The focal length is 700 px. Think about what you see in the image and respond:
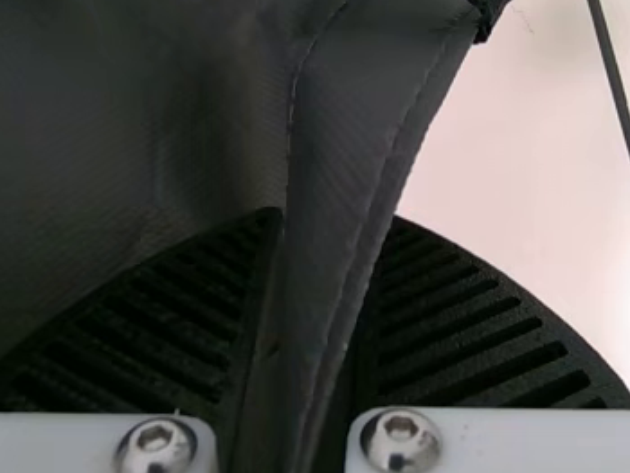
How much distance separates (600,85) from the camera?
20.61 inches

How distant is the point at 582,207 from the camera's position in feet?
1.632

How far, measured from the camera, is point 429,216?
413 mm

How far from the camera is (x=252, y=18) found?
0.250 m

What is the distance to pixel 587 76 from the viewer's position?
0.515m

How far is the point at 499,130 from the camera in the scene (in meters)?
0.454

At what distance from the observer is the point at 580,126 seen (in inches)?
19.85

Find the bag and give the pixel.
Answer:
[355, 123]

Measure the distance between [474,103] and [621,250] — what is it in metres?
0.181

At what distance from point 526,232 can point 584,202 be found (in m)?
0.071

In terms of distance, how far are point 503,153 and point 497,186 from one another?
0.024 metres

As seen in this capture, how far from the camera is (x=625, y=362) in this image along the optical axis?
513mm

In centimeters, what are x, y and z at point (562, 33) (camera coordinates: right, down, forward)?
(18.6, -15.2, 50.2)

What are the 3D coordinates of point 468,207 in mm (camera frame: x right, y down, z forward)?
(96, -18, 433)
